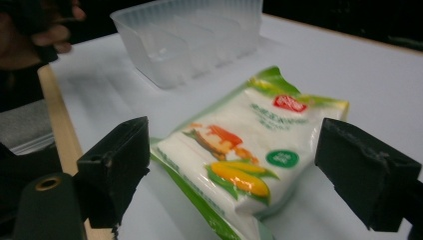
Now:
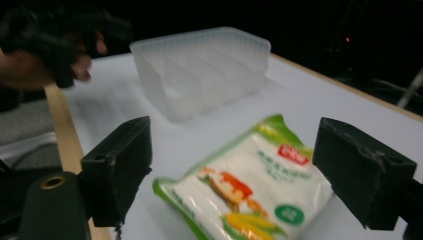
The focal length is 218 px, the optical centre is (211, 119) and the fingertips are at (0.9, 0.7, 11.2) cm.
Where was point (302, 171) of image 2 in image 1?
[299, 117]
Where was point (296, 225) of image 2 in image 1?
[290, 167]
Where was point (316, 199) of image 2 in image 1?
[313, 141]
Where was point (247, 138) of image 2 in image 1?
[240, 93]
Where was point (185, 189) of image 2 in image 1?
[169, 145]
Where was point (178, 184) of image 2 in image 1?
[162, 141]
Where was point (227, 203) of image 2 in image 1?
[214, 153]
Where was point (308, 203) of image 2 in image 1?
[304, 146]
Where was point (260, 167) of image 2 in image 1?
[253, 118]
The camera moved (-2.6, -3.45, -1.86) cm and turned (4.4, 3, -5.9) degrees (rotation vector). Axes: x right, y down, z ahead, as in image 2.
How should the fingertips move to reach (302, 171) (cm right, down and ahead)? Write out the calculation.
Same point in image 1: (299, 117)
Lens distortion: small
Without the rotation = (299, 117) rotated by (-4.4, -3, 5.9) degrees = (285, 142)
Disparity in y = 142 - 171 = -29 px
Pixels from centre = 142 - 119 = 23 px
Depth = (focal length * move down - pixels from centre * move ahead) / disparity = (218 * (-3.45) - 23 * (-1.86)) / (-29) = (-752.1 - (-42.78)) / (-29) = -709.32 / (-29) = 24.5 cm
Right of the camera = (x - centre x) * depth / focal length = (302 - 211) * 24.5 / 218 = 10.2 cm
Down from the camera = (y - centre y) * depth / focal length = (171 - 119) * 24.5 / 218 = 5.8 cm
Offset = (right, down, depth) - fingertips = (10.2, 5.8, 24.5) - (0.9, 0.7, 11.2) = (9.3, 5.1, 13.3) cm
Is that point where the fingertips would close? no
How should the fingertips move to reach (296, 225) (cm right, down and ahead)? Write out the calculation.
Same point in image 1: (290, 167)
Lens distortion: small
Without the rotation = (290, 167) rotated by (-4.4, -3, 5.9) degrees = (273, 191)
Disparity in y = 191 - 225 = -34 px
Pixels from centre = 191 - 119 = 72 px
Depth = (focal length * move down - pixels from centre * move ahead) / disparity = (218 * (-3.45) - 72 * (-1.86)) / (-34) = (-752.1 - (-133.92)) / (-34) = -618.18 / (-34) = 18.2 cm
Right of the camera = (x - centre x) * depth / focal length = (296 - 211) * 18.2 / 218 = 7.1 cm
Down from the camera = (y - centre y) * depth / focal length = (225 - 119) * 18.2 / 218 = 8.8 cm
Offset = (right, down, depth) - fingertips = (7.1, 8.8, 18.2) - (0.9, 0.7, 11.2) = (6.2, 8.1, 7.0) cm
Is that point where the fingertips would close? no
